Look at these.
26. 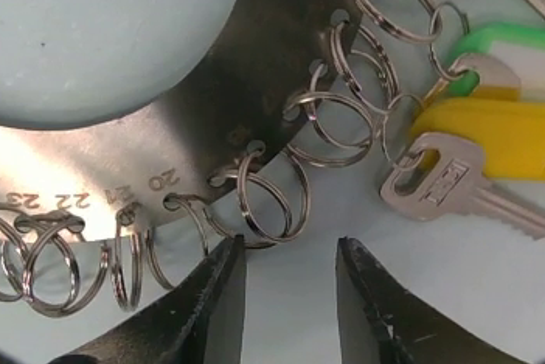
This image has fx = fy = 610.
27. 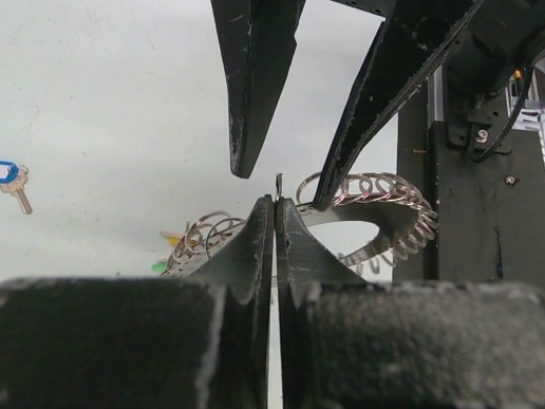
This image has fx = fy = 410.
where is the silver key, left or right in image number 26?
right
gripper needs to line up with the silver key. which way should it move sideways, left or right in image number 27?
left
